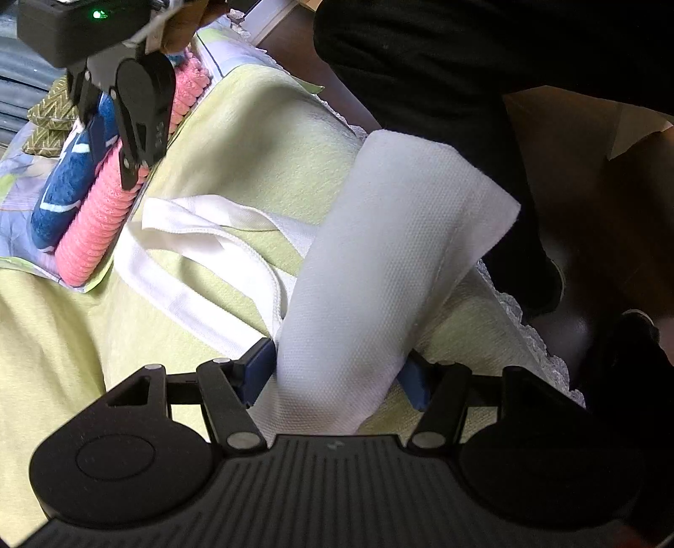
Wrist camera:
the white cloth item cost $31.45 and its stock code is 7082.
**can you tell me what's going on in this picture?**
a black gripper is holding a folded white cloth item with straps over a pale green cover, with rolled fabrics and someone in dark trousers nearby.

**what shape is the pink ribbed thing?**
it's a long, rolled-up cylinder.

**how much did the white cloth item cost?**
it cost $31.45.

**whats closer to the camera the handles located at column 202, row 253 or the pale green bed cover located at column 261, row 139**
The handles

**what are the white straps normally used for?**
carrying or tying

